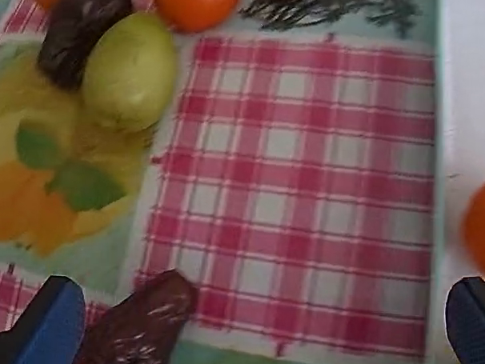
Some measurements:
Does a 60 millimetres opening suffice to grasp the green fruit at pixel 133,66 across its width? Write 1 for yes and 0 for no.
1
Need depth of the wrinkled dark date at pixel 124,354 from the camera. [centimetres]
14.6 centimetres
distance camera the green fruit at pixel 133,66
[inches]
7.1 inches
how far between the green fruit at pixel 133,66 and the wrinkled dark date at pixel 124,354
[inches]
4.1 inches
